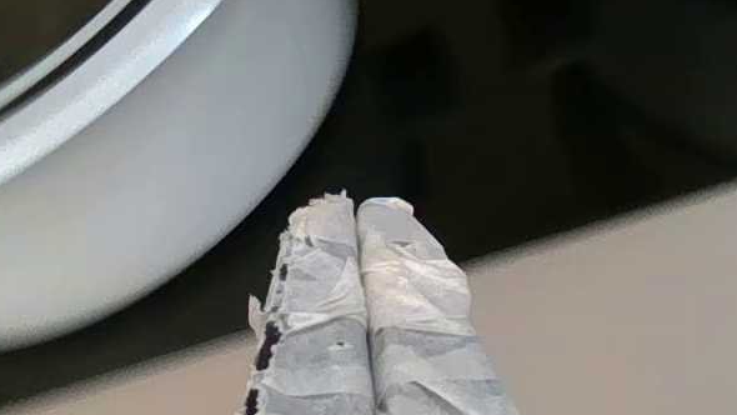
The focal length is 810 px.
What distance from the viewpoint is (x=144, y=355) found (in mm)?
340

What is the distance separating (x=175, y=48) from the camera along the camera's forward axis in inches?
11.94

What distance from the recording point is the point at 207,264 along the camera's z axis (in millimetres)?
363

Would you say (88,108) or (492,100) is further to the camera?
(492,100)

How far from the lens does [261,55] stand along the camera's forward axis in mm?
345

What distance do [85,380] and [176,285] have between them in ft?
0.190

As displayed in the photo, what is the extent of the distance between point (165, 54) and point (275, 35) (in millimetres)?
75

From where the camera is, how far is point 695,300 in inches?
11.75

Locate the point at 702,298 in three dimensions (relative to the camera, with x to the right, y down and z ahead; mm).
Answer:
(118, 33, 298)

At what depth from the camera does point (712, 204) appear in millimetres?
321

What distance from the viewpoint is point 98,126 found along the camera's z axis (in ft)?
0.969

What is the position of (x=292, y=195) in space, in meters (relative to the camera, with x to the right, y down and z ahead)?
(-0.036, -0.005, 0.375)

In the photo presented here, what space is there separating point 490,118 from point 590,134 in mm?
44

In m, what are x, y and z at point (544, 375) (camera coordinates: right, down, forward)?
(0.062, 0.061, 0.294)

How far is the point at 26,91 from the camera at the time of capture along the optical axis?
0.279 meters

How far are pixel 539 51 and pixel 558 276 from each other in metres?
0.124

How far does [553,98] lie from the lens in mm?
374

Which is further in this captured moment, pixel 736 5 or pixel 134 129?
pixel 736 5

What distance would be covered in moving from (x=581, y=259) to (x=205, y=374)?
0.156 meters

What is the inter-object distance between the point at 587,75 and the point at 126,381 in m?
0.243
